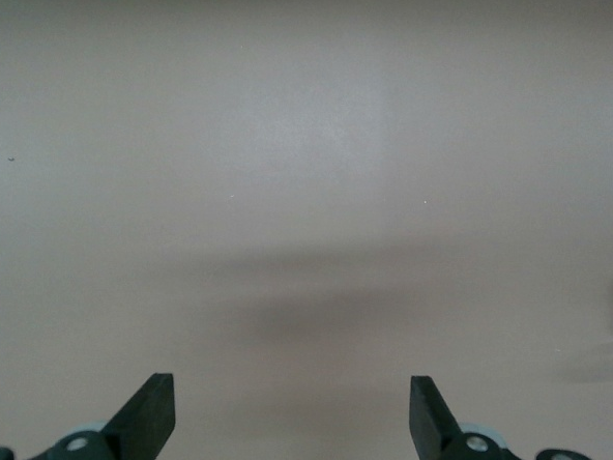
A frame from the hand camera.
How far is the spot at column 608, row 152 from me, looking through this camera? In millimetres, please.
The camera is 552 millimetres from the spot at column 608, row 152.
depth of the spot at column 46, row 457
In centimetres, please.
Roughly 10.6 centimetres.
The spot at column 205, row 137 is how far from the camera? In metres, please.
That's 0.559 metres.
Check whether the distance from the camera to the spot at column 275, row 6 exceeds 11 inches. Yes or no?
yes
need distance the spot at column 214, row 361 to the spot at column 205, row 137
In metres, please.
I'd say 0.327 metres.
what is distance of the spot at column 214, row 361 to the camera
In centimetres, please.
Roughly 60.1 centimetres from the viewpoint.
